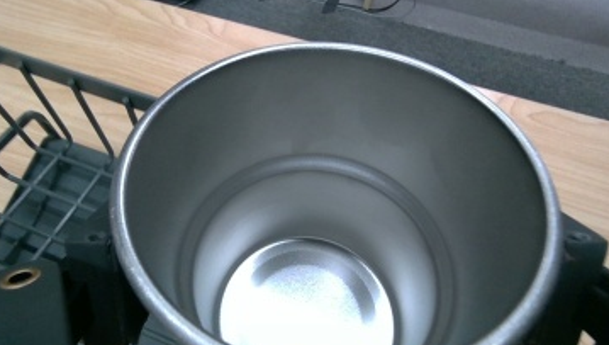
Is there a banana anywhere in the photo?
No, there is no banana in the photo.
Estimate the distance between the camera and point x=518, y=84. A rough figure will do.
That's 128 centimetres.
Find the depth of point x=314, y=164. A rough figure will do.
Depth: 10 centimetres.
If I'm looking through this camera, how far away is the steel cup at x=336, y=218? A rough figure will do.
Approximately 12 centimetres.
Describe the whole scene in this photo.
The view looks down into an empty, round metal container with a shiny bottom, which fills most of the picture. A black wire rack or basket is partly visible on the left, on a light wood-look surface. Dark gripper parts show at the lower left and right edges, and a dark grey carpet-like area runs along the top.
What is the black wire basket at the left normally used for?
Holding or storing items
